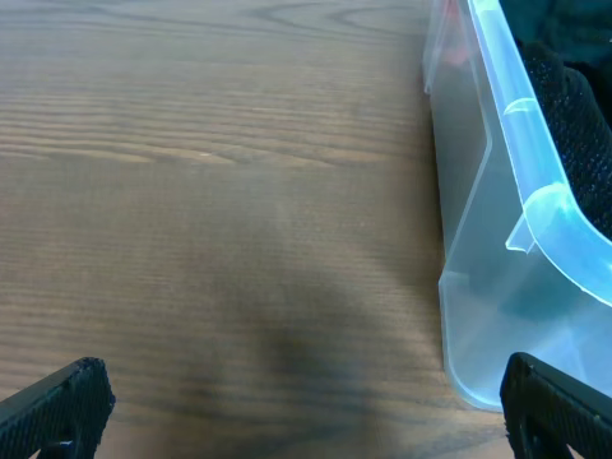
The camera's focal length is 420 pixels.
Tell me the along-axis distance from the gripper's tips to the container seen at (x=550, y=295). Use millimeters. 38
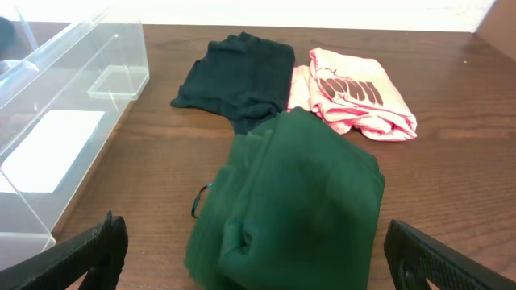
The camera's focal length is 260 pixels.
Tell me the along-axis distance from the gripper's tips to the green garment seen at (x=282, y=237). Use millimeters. 57
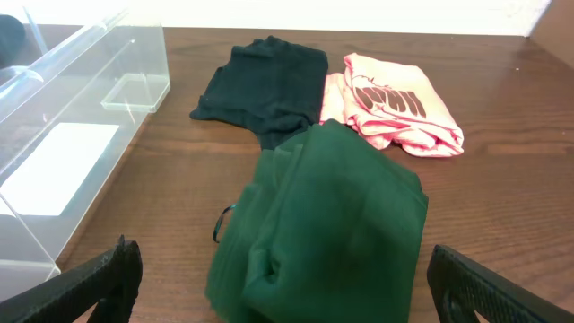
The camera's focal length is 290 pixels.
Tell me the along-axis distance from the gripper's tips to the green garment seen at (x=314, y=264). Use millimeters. 58
